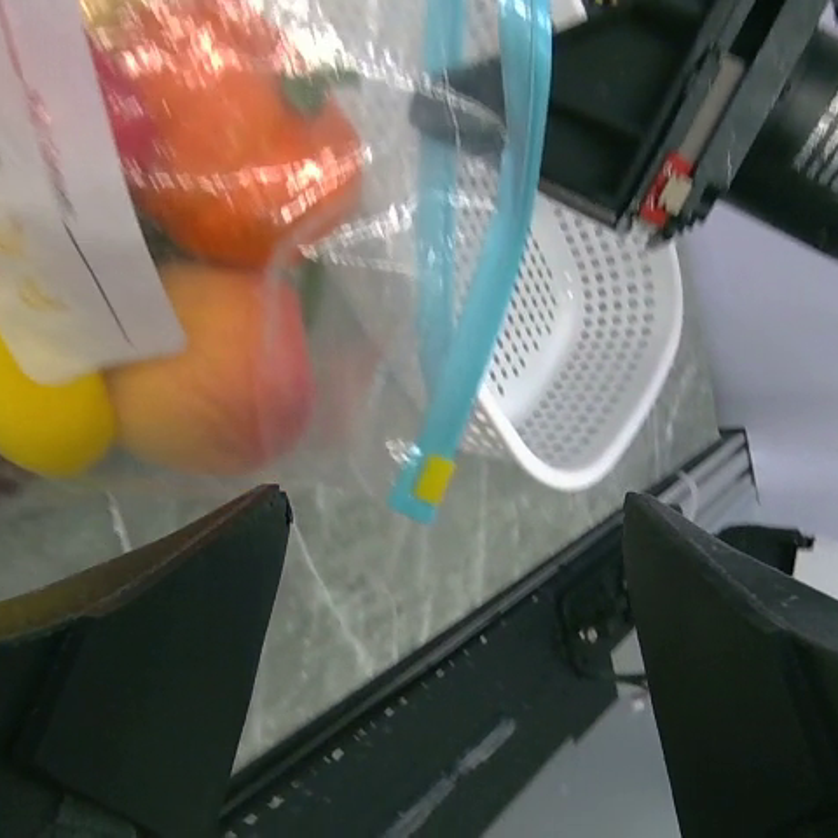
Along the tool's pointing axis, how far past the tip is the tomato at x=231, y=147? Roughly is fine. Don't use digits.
Eight centimetres.

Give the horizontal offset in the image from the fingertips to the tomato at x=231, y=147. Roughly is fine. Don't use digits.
Six centimetres left.

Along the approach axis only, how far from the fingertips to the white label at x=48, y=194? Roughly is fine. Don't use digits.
Five centimetres.

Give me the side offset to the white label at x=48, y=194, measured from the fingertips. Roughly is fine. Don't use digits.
Nine centimetres left.

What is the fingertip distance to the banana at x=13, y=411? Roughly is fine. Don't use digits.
Eleven centimetres.

